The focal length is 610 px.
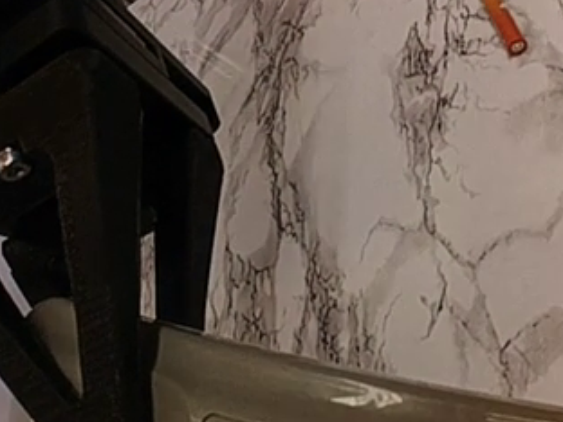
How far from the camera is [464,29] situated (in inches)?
12.08

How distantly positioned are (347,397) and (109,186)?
0.058m

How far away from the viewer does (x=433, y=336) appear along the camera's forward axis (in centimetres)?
25.6

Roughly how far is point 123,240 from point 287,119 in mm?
294

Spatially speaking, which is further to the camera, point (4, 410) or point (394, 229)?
point (4, 410)

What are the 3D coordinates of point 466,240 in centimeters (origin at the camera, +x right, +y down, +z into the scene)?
(8.2, 1.3, 26.1)

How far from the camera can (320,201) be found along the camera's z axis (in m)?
0.344

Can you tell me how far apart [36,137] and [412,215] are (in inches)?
8.33

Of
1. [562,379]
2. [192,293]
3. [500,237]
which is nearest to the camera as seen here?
[192,293]

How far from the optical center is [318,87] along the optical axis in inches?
15.21

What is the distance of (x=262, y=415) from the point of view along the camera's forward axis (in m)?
0.108

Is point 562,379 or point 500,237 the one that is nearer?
point 562,379

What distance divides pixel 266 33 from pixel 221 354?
389 millimetres

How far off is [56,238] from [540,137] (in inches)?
7.91

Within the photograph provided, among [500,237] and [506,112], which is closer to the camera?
[500,237]

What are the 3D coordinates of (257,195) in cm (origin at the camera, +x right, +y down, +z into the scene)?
(-1.6, -1.0, 39.3)

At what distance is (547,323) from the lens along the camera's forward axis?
21.8cm

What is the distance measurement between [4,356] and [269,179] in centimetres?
28.2

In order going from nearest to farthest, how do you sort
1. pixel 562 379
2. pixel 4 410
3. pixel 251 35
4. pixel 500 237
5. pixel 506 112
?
pixel 562 379 → pixel 500 237 → pixel 506 112 → pixel 251 35 → pixel 4 410

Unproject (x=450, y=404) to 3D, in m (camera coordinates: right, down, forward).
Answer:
(0.029, 0.034, 0.100)

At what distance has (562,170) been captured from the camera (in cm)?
23.6

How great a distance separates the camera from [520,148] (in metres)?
0.255

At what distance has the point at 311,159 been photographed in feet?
1.197
